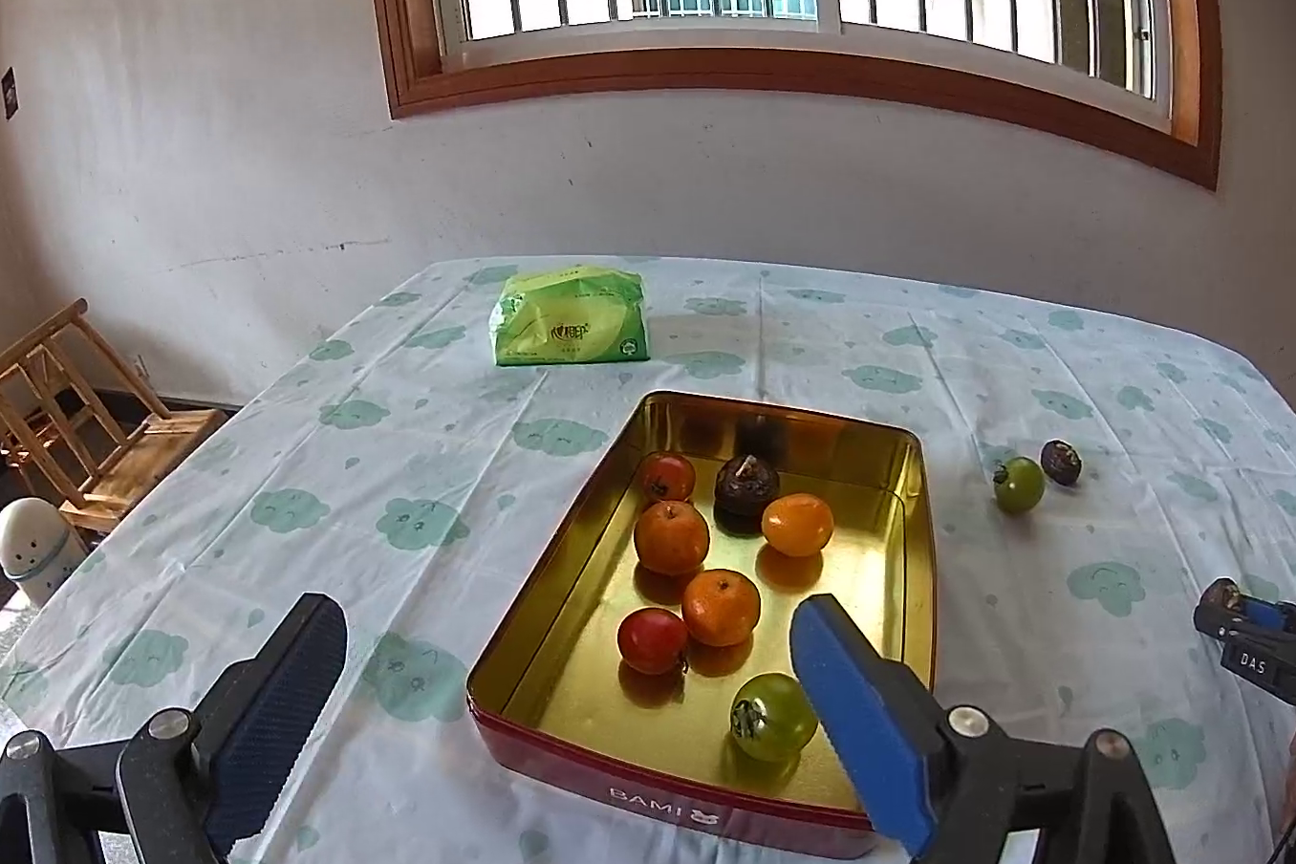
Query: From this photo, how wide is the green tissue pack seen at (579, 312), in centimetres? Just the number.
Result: 8.3
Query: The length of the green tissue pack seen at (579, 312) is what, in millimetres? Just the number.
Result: 131
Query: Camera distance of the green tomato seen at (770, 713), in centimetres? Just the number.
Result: 20.2
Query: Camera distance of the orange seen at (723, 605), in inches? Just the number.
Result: 10.1
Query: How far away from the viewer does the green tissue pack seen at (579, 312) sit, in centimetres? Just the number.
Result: 49.3
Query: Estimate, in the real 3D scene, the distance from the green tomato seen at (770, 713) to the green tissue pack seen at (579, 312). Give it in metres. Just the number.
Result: 0.368
